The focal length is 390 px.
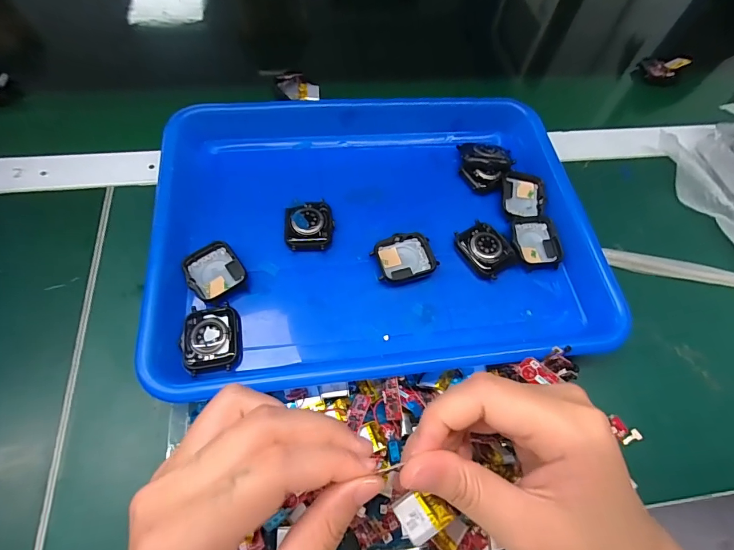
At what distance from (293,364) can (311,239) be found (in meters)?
0.094

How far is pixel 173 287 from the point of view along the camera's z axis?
0.269 m

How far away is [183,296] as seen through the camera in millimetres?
273

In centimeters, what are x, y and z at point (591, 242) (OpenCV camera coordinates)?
(17.2, -2.5, 30.3)

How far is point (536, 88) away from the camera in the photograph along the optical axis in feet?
5.494

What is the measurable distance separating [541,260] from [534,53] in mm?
1700

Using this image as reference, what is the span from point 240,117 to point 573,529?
36.6 cm

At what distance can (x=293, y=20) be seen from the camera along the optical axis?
1054mm

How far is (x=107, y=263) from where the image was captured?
0.310 m

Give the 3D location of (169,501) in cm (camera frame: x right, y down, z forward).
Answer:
(-6.7, 7.6, 13.3)

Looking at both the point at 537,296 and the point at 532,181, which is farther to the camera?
the point at 532,181

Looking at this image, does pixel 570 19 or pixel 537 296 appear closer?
pixel 537 296

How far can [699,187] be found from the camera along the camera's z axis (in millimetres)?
367

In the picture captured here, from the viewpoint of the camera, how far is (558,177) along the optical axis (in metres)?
0.334

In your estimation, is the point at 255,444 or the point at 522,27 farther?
the point at 522,27

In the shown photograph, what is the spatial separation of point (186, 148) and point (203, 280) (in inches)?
4.48

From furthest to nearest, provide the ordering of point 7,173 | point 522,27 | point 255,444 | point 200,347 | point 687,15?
point 522,27 → point 687,15 → point 7,173 → point 200,347 → point 255,444

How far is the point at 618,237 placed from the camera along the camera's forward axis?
402mm

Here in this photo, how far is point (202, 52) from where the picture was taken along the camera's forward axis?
97.3 centimetres

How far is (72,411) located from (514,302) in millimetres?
316

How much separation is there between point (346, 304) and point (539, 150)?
8.89 inches

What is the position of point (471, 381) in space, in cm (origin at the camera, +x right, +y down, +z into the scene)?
(4.2, 4.3, 16.0)

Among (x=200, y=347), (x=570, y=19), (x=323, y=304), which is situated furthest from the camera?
(x=570, y=19)
